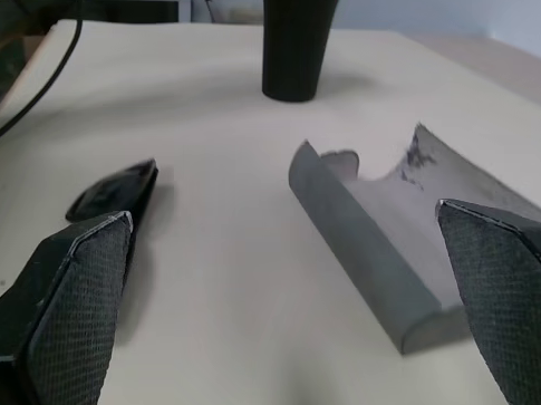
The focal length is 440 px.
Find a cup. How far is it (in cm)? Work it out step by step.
Location: (296, 45)
Opposite edges: (264, 38), (327, 38)
Size in pixels = 327 - 264 = 63 px
Real size ~ 6.2 cm
Depth = focal length * real size / size in pixels = 440 * 6.2 / 63 = 43.3 cm
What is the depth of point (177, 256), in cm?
25.5
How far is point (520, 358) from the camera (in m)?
0.072
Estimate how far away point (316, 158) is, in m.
0.288
